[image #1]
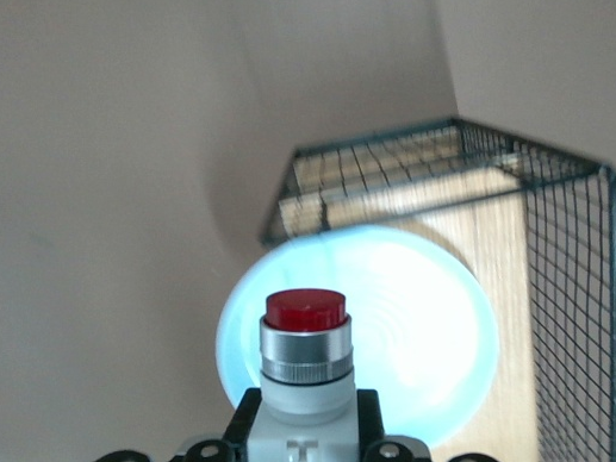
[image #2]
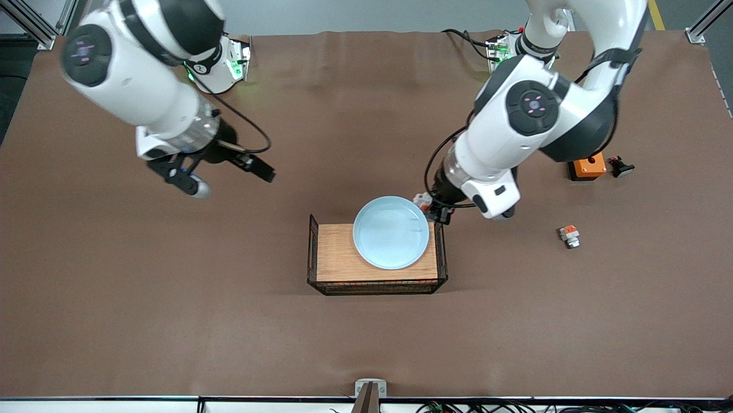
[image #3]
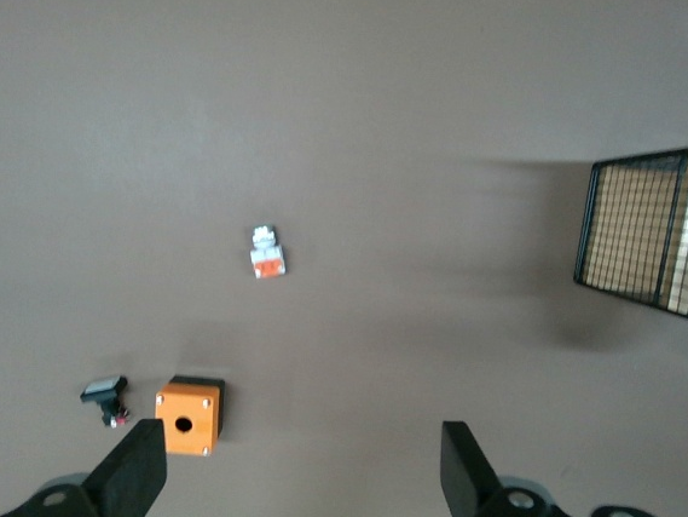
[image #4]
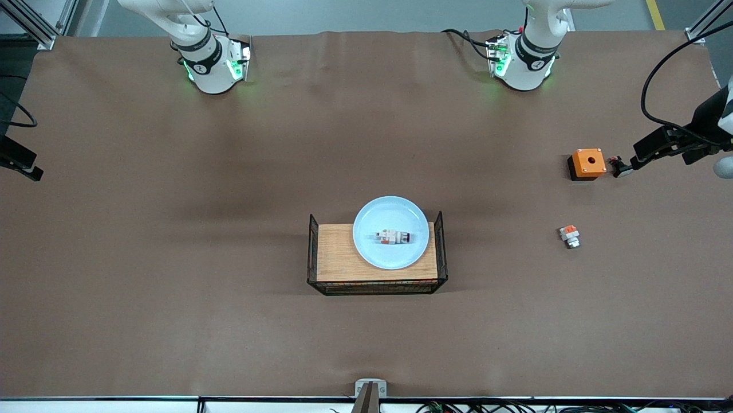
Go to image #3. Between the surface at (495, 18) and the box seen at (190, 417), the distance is 24 in.
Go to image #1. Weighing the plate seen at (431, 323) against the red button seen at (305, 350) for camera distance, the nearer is the red button.
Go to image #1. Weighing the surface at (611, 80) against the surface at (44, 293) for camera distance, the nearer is the surface at (611, 80).
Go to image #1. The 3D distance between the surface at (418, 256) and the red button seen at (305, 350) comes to 7 in.
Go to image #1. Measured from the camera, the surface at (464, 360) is 12 in away.
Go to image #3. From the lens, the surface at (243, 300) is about 24 in away.
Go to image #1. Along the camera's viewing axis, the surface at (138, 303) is 19 in out.
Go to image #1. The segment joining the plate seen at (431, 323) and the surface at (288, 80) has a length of 10 in.
